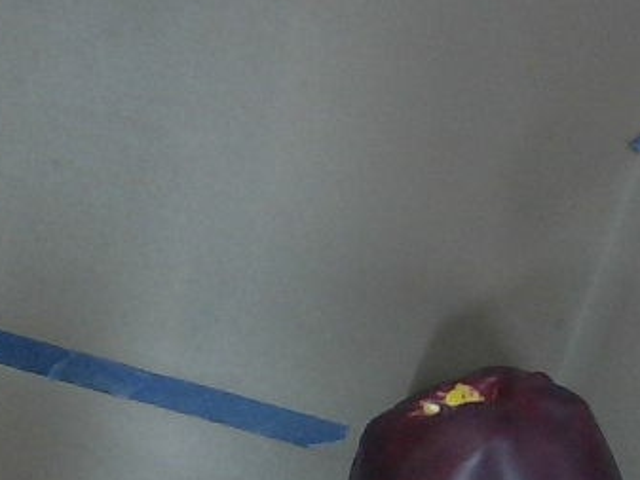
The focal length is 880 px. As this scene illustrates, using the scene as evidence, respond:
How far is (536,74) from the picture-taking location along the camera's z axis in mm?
217

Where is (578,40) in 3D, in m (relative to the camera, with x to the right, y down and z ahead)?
(0.063, -0.049, 0.214)

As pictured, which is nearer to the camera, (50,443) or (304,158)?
(304,158)

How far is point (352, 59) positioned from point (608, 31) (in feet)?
0.206

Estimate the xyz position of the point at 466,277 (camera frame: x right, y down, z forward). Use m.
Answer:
(0.038, 0.010, 0.230)

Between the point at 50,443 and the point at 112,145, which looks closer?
the point at 112,145

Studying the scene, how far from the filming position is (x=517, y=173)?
22.3cm

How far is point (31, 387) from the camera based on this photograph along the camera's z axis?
253 mm

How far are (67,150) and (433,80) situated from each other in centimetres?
9.6

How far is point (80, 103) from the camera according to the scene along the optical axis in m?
0.234

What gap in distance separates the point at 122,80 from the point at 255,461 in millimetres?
109

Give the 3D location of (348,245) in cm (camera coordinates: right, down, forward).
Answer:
(0.8, 0.2, 23.2)

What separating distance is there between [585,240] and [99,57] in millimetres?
131

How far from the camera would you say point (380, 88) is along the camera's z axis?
223 mm

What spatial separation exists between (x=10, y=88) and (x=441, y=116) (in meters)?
0.110

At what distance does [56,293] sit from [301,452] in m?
0.080

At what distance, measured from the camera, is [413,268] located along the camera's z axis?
0.231 metres

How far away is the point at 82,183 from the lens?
0.238m

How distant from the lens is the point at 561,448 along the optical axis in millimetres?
190

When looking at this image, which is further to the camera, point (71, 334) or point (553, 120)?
point (71, 334)

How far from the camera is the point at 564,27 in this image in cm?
21.4
